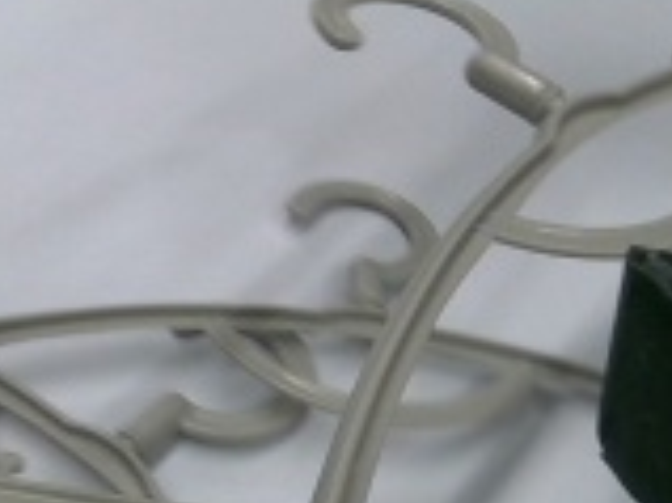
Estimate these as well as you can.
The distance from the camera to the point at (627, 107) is 313mm.
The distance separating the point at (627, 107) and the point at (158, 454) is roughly 185mm.
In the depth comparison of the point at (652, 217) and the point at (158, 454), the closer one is the point at (158, 454).
